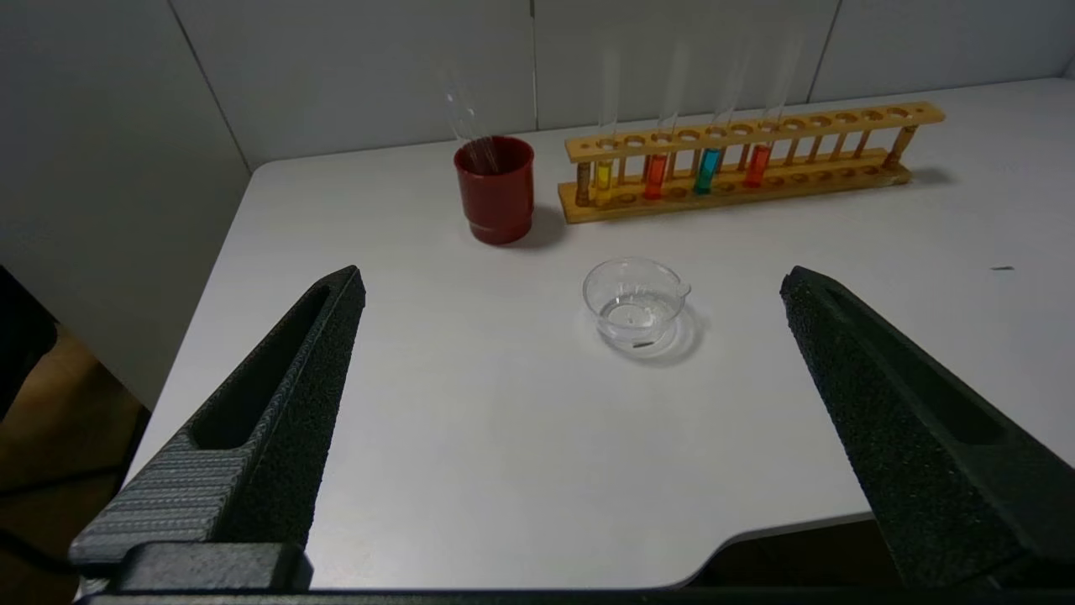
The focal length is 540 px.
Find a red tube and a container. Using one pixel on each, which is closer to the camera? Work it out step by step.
Red tube: at (654, 176), depth ~ 58.8 cm
Container: at (636, 305), depth ~ 50.6 cm
Compare the depths: 50.6 < 58.8
Closer to the camera: container
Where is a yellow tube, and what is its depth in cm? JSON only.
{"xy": [603, 176], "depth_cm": 58.4}
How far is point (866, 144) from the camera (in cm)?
67.8
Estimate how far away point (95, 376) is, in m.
1.513
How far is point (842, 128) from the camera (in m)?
0.555
